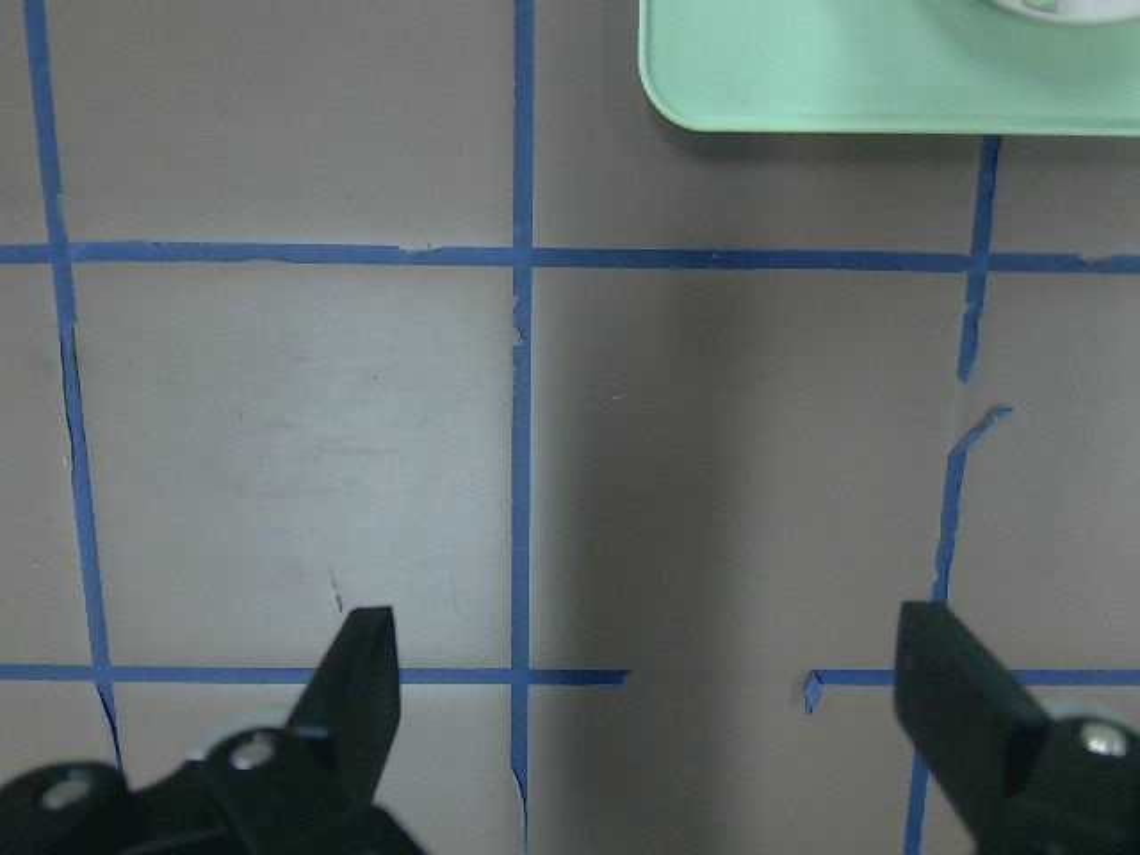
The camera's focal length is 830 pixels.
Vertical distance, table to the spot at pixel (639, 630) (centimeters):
0
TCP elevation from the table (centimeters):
30
